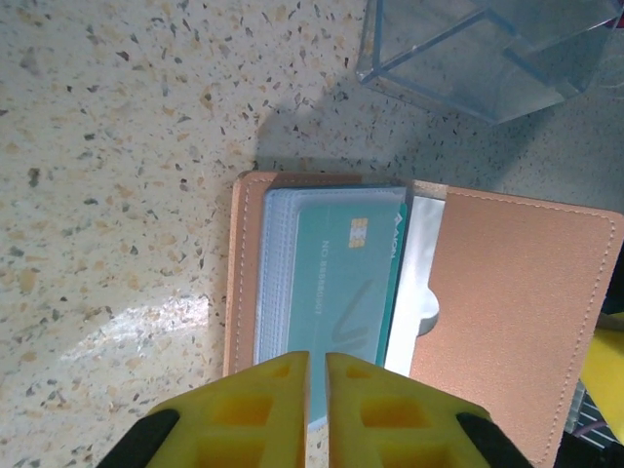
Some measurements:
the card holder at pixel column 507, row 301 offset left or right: 7 centimetres to the right
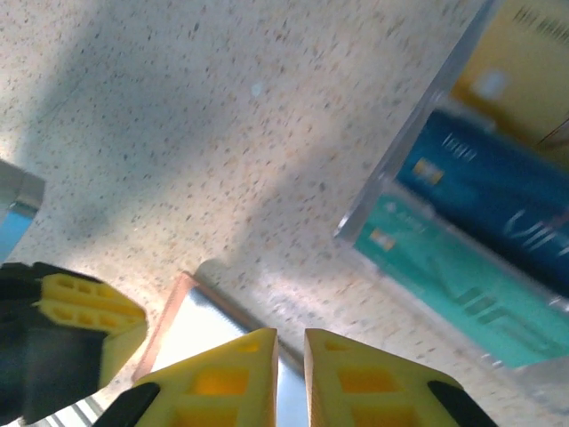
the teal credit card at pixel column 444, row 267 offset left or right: 6 centimetres to the right
